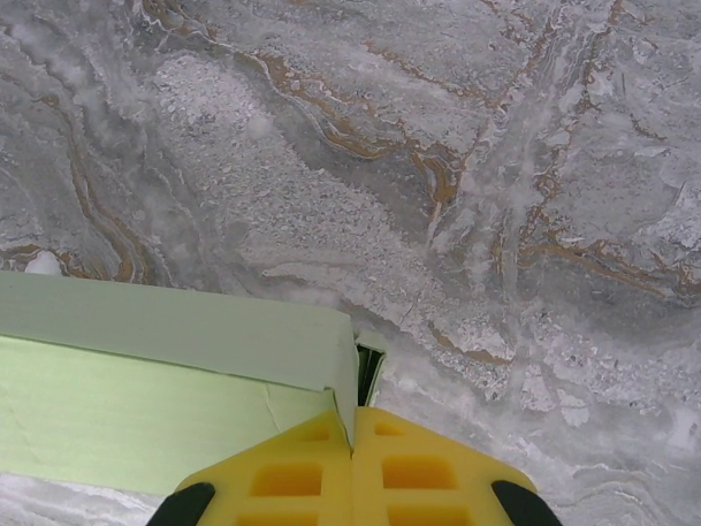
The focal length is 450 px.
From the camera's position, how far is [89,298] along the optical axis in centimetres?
10.1

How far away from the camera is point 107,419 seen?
0.335 feet

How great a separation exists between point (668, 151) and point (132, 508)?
29.8cm

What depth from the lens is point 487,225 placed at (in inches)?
8.33

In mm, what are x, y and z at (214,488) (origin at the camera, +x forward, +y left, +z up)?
(63, 19, -32)

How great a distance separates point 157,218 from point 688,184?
25.5cm

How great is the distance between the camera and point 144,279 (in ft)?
0.706

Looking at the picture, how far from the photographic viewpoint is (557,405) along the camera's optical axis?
19.7 cm

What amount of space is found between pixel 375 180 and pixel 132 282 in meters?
0.127

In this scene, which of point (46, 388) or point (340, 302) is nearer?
point (46, 388)

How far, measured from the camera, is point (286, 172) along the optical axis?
0.725 feet

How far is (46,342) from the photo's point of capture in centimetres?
9.1

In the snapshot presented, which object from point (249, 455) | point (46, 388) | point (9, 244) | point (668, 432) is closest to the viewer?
point (249, 455)

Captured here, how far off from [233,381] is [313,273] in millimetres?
119

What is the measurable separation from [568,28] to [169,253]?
22.9 centimetres

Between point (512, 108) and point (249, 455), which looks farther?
point (512, 108)

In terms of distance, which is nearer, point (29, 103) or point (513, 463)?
point (513, 463)

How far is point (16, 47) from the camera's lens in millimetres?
240

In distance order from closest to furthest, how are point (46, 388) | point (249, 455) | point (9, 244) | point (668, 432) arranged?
point (249, 455) < point (46, 388) < point (668, 432) < point (9, 244)

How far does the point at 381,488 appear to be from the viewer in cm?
6.3

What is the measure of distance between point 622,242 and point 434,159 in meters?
0.095

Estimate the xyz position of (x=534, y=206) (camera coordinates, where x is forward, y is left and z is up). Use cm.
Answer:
(21.2, -8.7, 2.7)

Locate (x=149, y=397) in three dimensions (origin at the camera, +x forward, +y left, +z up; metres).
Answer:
(0.098, 0.044, -0.030)
